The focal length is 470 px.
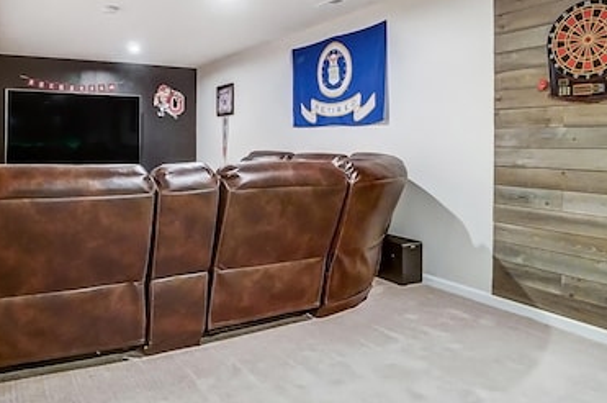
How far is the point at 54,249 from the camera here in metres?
1.90

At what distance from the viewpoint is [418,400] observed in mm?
2146

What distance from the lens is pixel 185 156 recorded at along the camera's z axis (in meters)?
7.43

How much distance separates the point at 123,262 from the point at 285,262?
937 millimetres

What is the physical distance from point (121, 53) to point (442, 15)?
169 inches

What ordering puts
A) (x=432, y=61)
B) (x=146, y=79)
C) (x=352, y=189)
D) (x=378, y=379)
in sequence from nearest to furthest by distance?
(x=378, y=379) < (x=352, y=189) < (x=432, y=61) < (x=146, y=79)

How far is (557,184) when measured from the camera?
10.3 feet

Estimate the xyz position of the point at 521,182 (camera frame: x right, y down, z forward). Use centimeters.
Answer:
(136, -14, 332)

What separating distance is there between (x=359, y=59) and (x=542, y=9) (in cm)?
160

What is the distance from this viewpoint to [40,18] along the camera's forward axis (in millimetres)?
4172

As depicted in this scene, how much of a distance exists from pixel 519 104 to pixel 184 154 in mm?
5320

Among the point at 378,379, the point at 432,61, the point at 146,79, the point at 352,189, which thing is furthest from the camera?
the point at 146,79

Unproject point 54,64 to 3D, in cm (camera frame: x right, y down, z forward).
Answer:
(-356, -195, 613)

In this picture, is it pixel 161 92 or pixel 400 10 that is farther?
pixel 161 92

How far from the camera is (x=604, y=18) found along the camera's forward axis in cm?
281

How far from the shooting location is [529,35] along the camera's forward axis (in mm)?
3176

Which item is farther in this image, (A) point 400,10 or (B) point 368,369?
(A) point 400,10

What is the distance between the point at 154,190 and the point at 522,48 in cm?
254

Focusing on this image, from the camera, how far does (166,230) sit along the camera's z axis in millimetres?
2176

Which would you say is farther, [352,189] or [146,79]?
[146,79]

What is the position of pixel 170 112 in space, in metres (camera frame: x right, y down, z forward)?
(-2.12, -1.42, 7.16)

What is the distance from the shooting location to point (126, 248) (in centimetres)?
209

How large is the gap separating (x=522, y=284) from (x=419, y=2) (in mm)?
2199
